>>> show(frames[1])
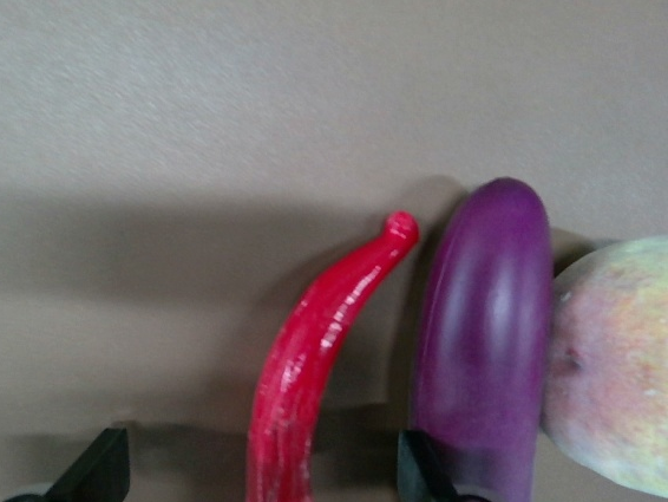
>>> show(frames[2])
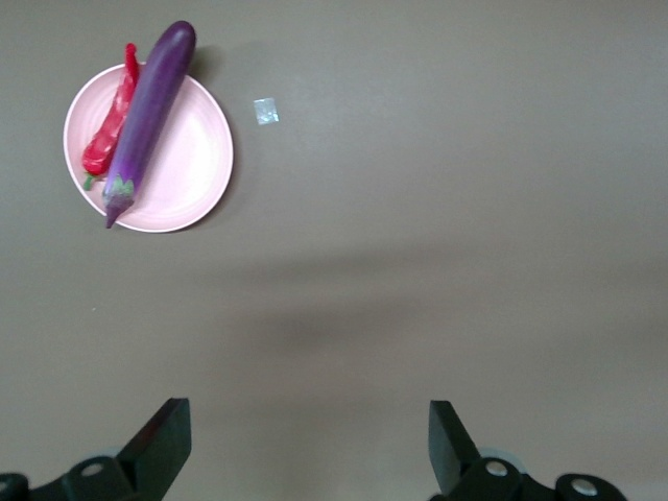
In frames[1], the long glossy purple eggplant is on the right.
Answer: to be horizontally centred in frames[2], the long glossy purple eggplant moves right.
